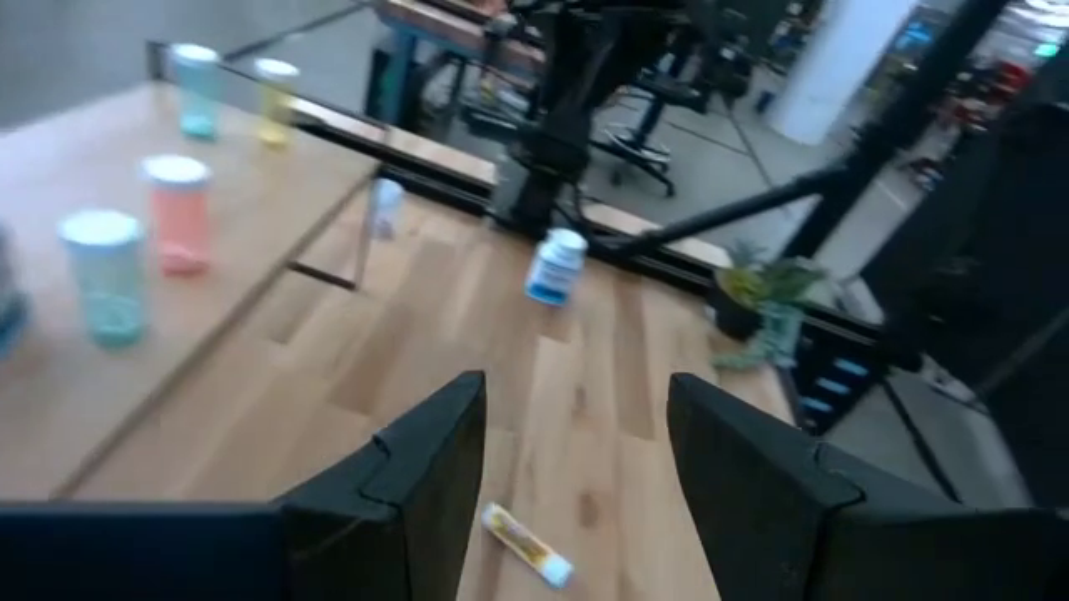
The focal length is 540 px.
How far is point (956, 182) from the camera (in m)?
2.76
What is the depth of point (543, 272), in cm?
63.2
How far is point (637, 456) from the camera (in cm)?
51.2
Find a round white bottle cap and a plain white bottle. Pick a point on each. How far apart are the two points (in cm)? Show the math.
Round white bottle cap: pixel (276, 72), depth ≈ 40.5 cm
Plain white bottle: pixel (555, 272), depth ≈ 62.5 cm
Difference in the image plane ≈ 25.8 cm
Depth difference = 62.5 − 40.5 = 22.0 cm
Straight-line distance = √(difference in the image plane² + depth difference²) = √(25.8² + 22.0²) = 33.9 cm
